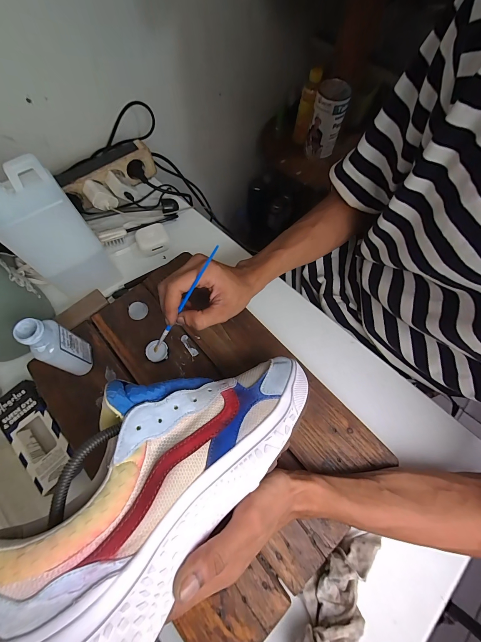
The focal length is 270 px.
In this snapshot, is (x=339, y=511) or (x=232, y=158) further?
(x=232, y=158)

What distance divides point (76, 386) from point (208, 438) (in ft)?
0.78

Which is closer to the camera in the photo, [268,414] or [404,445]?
[268,414]

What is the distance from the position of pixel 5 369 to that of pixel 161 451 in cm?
35.9

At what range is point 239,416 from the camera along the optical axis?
238 millimetres

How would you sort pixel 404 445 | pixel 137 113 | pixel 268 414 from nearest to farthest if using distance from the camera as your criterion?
pixel 268 414 < pixel 404 445 < pixel 137 113

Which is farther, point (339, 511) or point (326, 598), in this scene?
point (326, 598)

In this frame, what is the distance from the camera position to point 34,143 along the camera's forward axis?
51.7 centimetres

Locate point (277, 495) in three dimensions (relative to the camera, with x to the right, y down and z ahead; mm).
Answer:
(31, 147, 231)

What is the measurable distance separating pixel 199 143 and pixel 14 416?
36.88 inches

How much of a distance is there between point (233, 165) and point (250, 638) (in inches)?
46.49

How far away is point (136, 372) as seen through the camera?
0.37m

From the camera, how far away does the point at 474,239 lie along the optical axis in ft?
0.75

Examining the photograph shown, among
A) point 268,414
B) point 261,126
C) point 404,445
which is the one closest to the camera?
point 268,414

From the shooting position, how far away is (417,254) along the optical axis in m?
0.29

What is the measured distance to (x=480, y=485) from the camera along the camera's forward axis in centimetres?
29.4

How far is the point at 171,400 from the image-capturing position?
226 mm

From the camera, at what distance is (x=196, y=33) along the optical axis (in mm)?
643

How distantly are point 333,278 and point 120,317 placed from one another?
35.1 cm

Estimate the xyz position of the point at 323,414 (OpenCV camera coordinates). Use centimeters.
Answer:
(10.4, 11.7, 34.4)

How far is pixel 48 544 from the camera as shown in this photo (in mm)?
162

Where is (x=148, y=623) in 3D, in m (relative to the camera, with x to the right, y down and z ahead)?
(-0.055, 0.179, 0.163)

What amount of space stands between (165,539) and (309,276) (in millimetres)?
428
